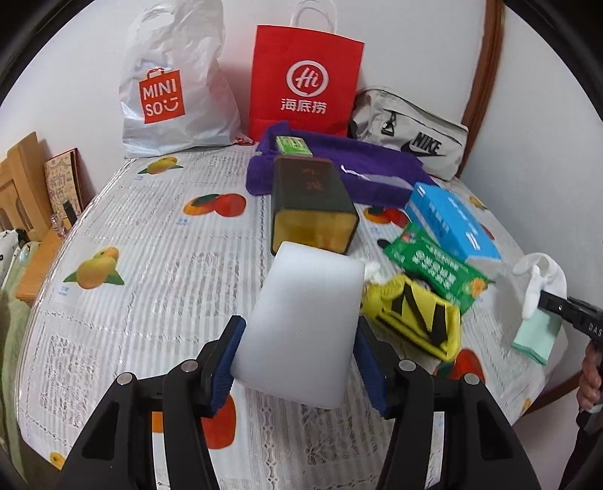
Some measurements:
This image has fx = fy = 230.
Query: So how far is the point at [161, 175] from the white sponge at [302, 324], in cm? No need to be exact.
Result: Approx. 36 cm.
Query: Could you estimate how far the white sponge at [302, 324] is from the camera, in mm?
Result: Approx. 106 mm.
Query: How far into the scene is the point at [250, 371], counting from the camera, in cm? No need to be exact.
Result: Approx. 9 cm.
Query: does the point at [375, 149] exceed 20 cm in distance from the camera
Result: Yes.
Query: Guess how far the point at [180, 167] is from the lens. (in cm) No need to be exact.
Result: Approx. 34 cm.
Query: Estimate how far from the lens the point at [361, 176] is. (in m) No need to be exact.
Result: Approx. 0.37 m.
